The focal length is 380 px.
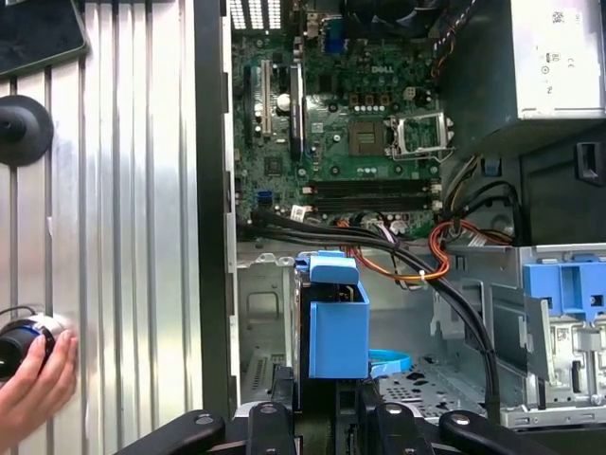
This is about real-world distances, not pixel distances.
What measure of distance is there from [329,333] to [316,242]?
24.1 cm

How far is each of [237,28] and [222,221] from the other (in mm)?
272

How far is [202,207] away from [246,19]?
256mm

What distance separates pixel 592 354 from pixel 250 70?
16.94 inches

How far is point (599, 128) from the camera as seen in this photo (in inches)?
12.73

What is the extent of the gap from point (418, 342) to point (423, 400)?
119 mm

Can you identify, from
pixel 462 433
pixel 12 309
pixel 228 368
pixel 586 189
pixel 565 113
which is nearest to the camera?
pixel 462 433

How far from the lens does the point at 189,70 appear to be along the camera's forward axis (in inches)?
17.81

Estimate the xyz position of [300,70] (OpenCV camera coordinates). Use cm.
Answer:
(-0.3, -16.0, 37.1)

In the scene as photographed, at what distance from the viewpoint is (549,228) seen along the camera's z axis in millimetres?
412

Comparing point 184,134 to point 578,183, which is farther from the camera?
point 184,134

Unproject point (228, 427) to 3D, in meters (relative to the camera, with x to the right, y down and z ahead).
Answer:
(-0.022, 0.056, 0.108)

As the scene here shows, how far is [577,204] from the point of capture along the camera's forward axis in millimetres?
371

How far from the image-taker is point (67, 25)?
437mm

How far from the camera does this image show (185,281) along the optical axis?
439 mm

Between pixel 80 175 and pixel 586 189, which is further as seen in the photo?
pixel 80 175

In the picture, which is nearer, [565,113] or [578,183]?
[565,113]

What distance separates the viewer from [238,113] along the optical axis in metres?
0.43

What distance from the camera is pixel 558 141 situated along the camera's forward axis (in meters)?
0.38

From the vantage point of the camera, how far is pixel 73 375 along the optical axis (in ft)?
1.39

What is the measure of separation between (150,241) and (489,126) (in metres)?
0.38

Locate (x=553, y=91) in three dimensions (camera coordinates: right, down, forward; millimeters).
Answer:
(207, -116, 307)

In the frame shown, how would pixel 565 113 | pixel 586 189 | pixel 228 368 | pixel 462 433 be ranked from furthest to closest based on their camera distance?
pixel 586 189 > pixel 565 113 > pixel 228 368 > pixel 462 433
